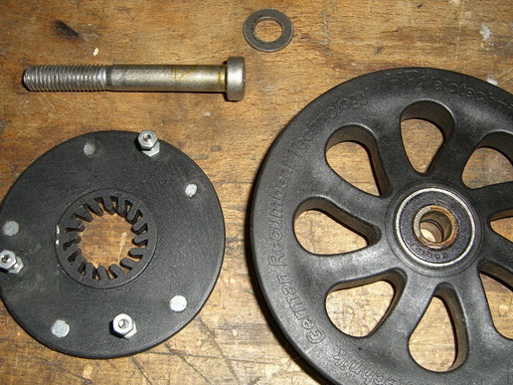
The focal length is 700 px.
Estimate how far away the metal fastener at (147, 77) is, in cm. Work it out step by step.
Opposite edges: (21, 78), (246, 78)
Real size: about 6.7 cm
Size in the image = 246 - 21 = 225 px
Distance = focal length * real size / size in the image = 700 * 6.7 / 225 = 20.8 cm
